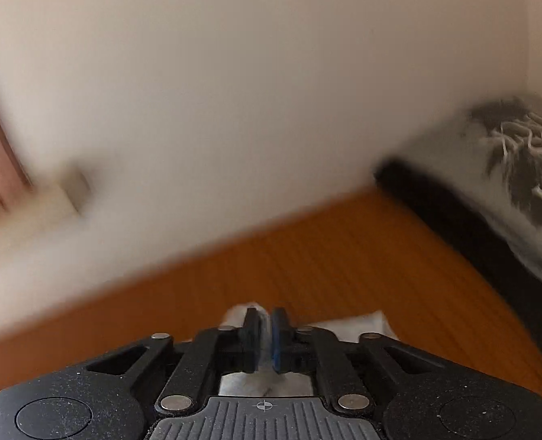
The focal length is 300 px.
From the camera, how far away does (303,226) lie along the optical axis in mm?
246

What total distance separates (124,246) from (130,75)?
0.122 metres

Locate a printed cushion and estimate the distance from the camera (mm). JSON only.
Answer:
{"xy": [522, 183], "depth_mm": 169}

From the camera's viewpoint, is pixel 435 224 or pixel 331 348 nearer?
pixel 331 348

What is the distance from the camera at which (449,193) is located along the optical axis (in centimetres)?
20.4

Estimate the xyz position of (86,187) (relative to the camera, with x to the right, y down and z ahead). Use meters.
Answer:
(-0.119, -0.023, 0.168)

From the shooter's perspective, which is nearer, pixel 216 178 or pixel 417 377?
pixel 417 377

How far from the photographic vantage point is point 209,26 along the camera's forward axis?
15.6 centimetres

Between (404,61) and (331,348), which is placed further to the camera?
(404,61)

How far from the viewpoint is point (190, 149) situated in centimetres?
19.2

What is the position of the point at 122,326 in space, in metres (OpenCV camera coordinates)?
(-0.113, 0.079, 0.199)

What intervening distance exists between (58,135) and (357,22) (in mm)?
221

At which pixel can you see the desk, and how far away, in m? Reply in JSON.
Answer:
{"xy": [340, 256], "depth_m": 0.212}

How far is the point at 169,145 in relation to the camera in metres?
0.185

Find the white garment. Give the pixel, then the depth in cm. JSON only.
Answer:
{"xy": [360, 322], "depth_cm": 15.1}

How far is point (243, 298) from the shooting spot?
200 millimetres

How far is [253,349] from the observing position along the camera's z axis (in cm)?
9.2

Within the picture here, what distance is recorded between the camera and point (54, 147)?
15.4 centimetres

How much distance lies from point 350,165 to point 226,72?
0.408 feet

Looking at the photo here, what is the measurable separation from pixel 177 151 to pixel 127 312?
0.423ft
